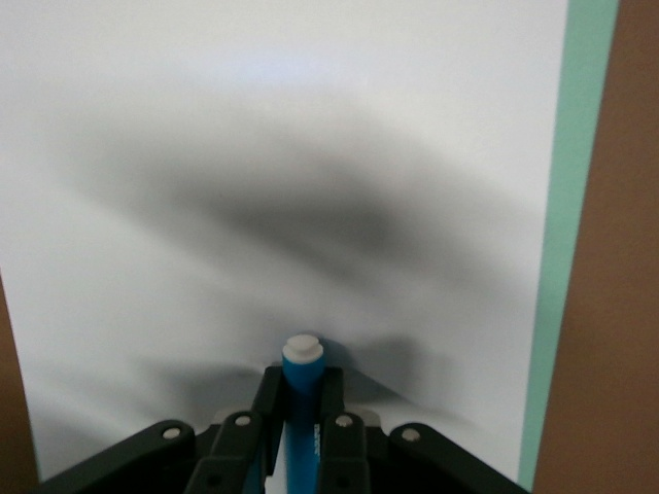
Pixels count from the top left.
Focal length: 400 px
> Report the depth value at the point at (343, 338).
Approx. 16 centimeters.
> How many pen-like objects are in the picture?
There is one pen-like object.
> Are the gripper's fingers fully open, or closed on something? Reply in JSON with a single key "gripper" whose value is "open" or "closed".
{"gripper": "closed"}
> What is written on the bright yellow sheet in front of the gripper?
The sheet is white, not yellow, and no writing is visible on it.
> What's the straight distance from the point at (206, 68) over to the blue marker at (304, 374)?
Approx. 11 centimeters.
